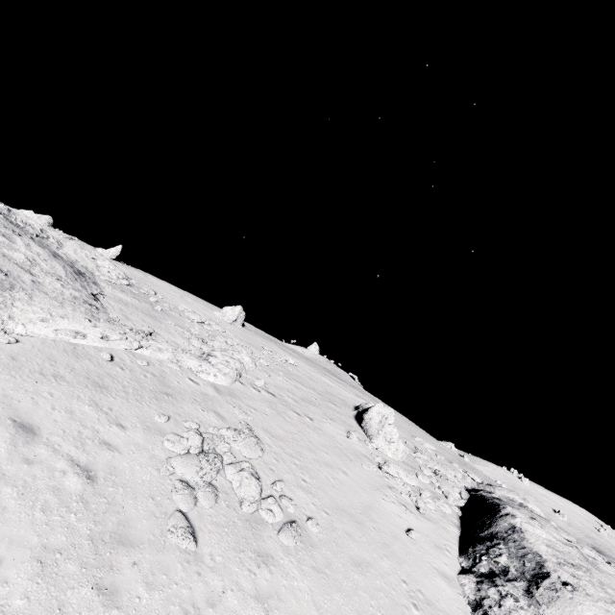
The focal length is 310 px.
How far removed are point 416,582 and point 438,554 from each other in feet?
9.72

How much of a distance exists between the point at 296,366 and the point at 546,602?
24.1 metres

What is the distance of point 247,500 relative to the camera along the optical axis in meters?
10.2

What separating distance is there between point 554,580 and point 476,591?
9.52ft

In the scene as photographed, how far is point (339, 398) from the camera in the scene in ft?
94.8

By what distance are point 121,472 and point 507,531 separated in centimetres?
1741

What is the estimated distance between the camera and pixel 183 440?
11477 mm

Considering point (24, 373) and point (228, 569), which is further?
point (24, 373)

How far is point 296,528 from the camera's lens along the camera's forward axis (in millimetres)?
10594

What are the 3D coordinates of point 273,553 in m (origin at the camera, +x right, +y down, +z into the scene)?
(-1.05, 7.54, 9.44)

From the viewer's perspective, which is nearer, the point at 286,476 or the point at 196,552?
the point at 196,552

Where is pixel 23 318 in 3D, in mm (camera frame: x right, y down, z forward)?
(-11976, 466, 12969)

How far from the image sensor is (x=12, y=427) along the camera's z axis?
866cm

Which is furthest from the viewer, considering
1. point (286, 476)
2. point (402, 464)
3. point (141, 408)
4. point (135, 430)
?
point (402, 464)

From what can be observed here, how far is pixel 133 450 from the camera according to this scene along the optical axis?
10.1m

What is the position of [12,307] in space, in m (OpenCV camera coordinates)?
(-12.41, 0.02, 12.96)

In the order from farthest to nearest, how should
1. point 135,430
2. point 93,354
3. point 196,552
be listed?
point 93,354
point 135,430
point 196,552

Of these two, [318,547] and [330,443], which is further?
[330,443]

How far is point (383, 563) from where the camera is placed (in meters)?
11.5

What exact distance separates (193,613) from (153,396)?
27.3 feet

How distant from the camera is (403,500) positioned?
16.5m

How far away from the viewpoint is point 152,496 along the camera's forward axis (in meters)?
8.99

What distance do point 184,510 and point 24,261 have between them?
15.8 meters
